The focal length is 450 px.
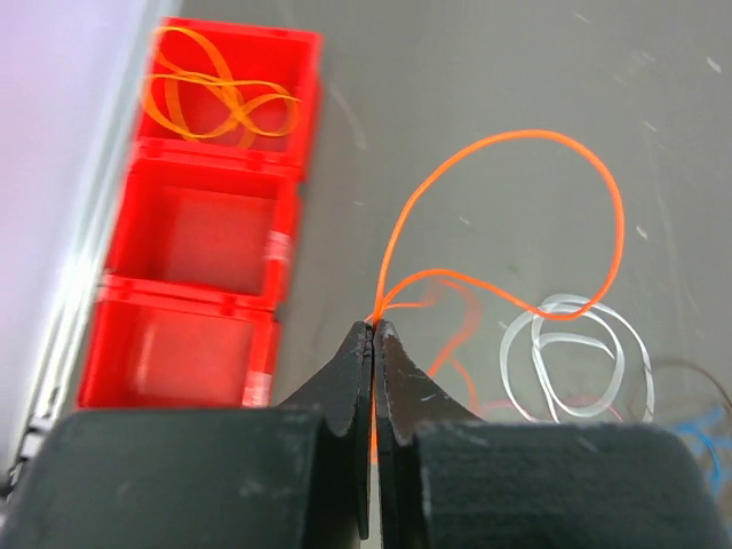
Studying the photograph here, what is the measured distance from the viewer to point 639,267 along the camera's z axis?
0.421 metres

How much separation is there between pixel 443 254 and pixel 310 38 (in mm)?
226

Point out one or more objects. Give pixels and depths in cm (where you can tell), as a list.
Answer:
- orange-yellow cable [217,97]
- thin orange cable [515,137]
- red bin [195,229]: 44.8 cm

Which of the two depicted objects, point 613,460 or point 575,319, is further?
point 575,319

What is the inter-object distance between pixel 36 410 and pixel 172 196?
0.279m

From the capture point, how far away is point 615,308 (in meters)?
0.418

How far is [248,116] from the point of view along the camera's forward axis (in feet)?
1.500

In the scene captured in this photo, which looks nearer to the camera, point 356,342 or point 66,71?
point 356,342

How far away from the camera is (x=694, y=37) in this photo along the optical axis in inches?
17.49

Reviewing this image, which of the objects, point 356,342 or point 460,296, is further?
point 460,296

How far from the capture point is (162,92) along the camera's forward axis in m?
0.420

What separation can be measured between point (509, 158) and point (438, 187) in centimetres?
7.6

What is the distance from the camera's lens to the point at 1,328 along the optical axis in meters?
0.443

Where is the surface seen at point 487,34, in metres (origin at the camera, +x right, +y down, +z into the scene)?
(0.120, -0.248, 0.457)

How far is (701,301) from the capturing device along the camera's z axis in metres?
0.414

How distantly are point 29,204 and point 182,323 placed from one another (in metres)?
0.197

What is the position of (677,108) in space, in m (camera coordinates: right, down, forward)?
(0.302, -0.165, 0.437)

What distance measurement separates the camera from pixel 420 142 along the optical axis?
44.8cm
